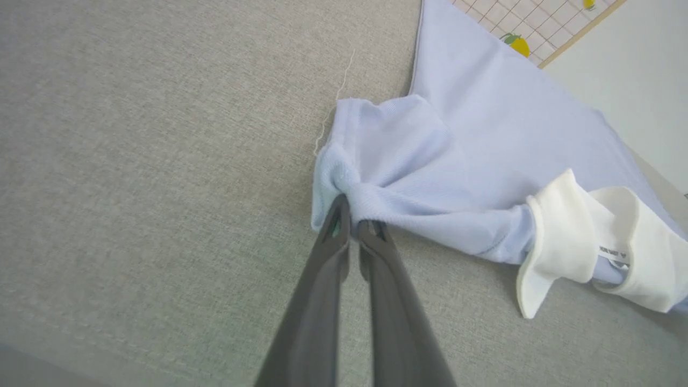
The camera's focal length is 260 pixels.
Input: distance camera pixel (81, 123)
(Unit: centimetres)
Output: approximately 13.8 centimetres
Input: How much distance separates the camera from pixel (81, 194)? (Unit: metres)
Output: approximately 0.129 metres
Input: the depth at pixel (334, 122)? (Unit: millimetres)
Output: approximately 181 millimetres
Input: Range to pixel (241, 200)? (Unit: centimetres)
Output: approximately 15.1 centimetres
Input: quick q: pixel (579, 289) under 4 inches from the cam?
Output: nope
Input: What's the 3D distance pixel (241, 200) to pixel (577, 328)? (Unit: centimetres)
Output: approximately 27.3 centimetres
